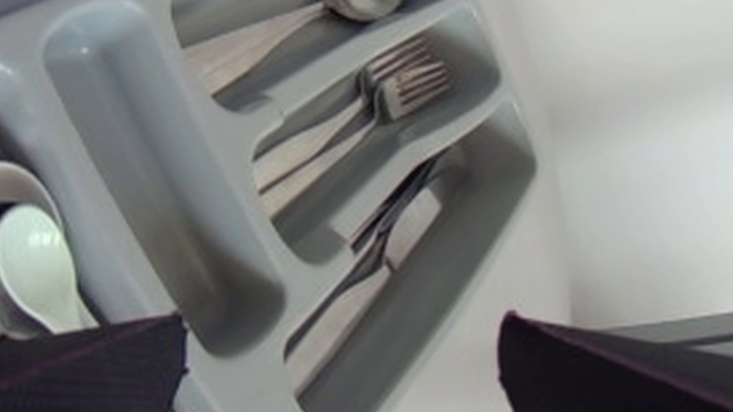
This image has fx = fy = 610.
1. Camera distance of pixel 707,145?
24.4 inches.
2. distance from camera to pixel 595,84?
25.5 inches.
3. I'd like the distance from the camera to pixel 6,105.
6.1 inches.
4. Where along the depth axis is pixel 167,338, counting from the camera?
4.0 inches.
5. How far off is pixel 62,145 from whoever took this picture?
6.3 inches.
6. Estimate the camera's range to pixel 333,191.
11.6 inches.
